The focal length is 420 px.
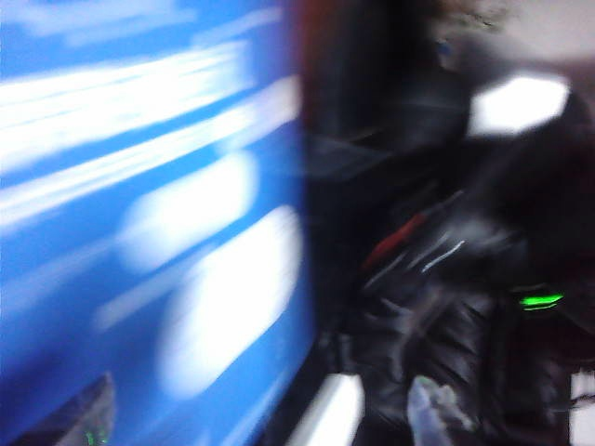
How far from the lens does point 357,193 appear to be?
0.713 feet

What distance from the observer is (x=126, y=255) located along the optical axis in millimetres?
139

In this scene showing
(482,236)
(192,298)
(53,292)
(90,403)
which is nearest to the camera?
(90,403)

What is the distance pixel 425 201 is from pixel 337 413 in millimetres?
325

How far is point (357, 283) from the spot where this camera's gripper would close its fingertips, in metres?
0.14

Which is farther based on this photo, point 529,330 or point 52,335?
point 529,330

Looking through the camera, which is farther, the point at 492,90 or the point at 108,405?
the point at 492,90

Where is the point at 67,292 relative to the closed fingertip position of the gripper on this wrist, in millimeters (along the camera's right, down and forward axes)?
(-59, -18, 27)

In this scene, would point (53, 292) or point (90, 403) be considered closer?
point (90, 403)

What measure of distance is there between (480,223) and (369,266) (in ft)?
0.24

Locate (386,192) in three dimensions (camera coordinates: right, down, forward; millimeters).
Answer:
(41, -16, 214)

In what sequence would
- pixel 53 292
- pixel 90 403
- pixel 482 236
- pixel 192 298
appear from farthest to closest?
pixel 482 236 → pixel 192 298 → pixel 53 292 → pixel 90 403

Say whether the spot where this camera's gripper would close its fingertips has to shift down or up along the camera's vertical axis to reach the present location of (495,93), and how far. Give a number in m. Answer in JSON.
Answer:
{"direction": "up", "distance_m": 0.098}

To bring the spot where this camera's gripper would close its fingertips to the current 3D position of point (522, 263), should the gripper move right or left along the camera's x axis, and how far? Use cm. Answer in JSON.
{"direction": "right", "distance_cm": 13.7}

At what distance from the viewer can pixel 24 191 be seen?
0.354 ft

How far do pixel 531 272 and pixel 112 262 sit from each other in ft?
0.74

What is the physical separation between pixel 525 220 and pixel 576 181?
33 mm

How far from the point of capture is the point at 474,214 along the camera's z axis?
9.43 inches

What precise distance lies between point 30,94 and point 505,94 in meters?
0.19

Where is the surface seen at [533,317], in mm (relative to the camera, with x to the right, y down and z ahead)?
(143, 59, 267)

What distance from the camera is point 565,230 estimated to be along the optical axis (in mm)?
229

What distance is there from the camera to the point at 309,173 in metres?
0.23

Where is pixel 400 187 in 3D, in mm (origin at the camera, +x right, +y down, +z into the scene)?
(49, -19, 216)

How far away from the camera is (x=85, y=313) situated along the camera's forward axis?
127 millimetres

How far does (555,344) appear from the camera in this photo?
26.9 cm

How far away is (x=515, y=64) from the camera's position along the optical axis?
0.19 metres
